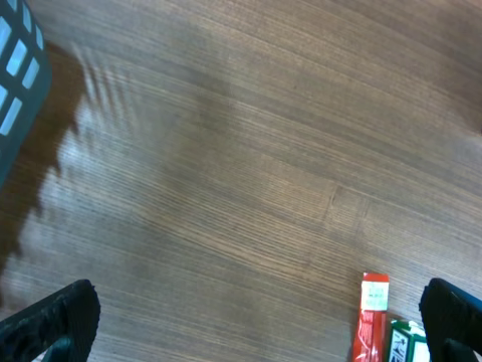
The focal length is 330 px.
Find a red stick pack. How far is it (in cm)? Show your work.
Pixel: (372, 325)
Edge pixels: (358, 317), (386, 319)
Size in pixels = sqrt((386 - 358)^2 + (319 - 317)^2) = 28 px
Actual size: about 2.7 cm
Depth = focal length * actual size / size in pixels = 330 * 2.7 / 28 = 31.8 cm
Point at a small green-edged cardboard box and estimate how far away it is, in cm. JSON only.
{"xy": [409, 348], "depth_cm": 27.4}
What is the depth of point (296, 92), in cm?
32.4
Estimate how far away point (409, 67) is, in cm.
35.1
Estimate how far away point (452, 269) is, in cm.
32.9
